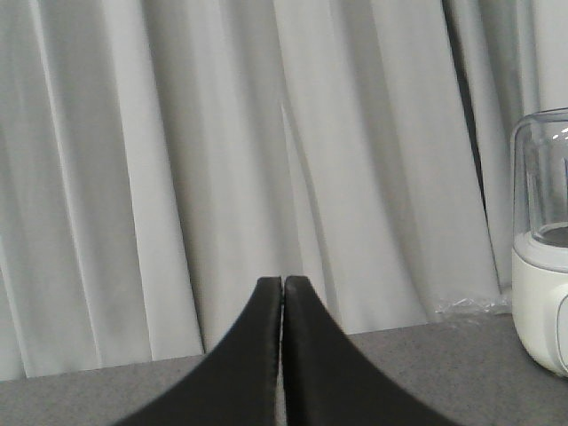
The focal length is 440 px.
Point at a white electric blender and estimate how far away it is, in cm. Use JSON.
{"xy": [541, 133], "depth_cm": 65.4}
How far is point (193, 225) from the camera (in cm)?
80.1
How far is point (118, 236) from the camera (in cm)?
78.9
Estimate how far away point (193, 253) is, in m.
0.803
